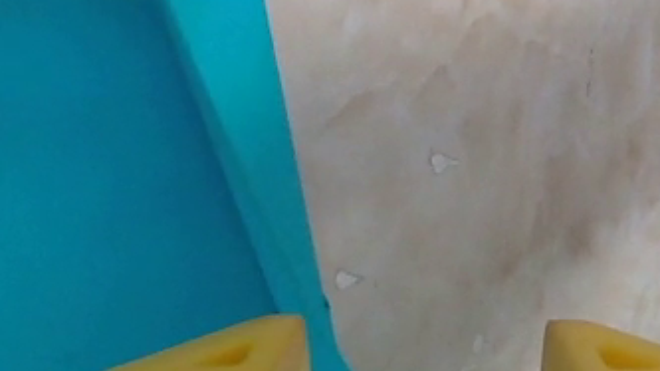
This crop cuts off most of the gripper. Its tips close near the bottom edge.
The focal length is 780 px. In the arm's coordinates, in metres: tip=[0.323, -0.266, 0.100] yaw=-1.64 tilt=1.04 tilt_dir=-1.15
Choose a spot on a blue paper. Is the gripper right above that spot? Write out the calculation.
Blue paper: pixel (20, 215)
Spot straight below the gripper: (35, 247)
Gap right in the image ≈ -0.002 m
Gap up in the image ≈ 0.006 m
Image right, in the arm's axes = (cos(yaw), sin(yaw)) = (cos(-1.64), sin(-1.64)) = (-0.069, -0.998)
Image up, in the arm's axes = (-sin(yaw), cos(yaw)) = (0.998, -0.069)
Move = gap right × image right + gap up × image up = -0.002 × (-0.069, -0.998) + 0.006 × (0.998, -0.069) = (0.006, 0.002) m
Target = tip + move = (0.323, -0.266) + (0.006, 0.002) = (0.329, -0.264) m
Distance to move = √(0.006² + 0.002²) = 0.006 m
Lined up (within 0.02 m)? 0.006 < 0.02, so yes
